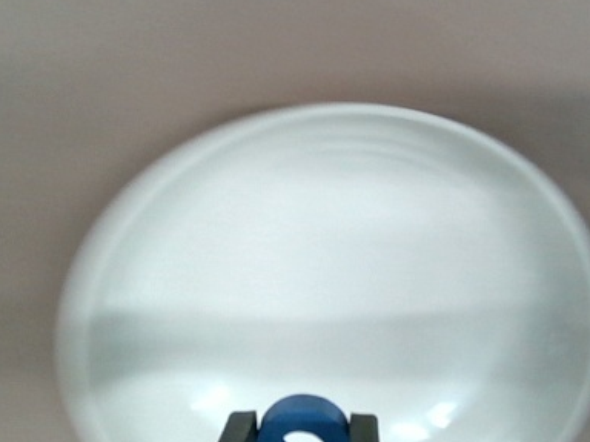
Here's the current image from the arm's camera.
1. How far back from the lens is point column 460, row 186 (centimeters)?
About 21.4 centimeters.
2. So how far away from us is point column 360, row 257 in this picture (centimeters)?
About 22.7 centimeters.
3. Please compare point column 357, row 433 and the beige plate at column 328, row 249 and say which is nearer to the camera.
Point column 357, row 433.
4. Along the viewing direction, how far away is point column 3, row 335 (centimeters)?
About 24.3 centimeters.
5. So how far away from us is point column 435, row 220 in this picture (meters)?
About 0.221 meters.
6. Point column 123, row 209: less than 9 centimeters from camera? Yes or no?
No.
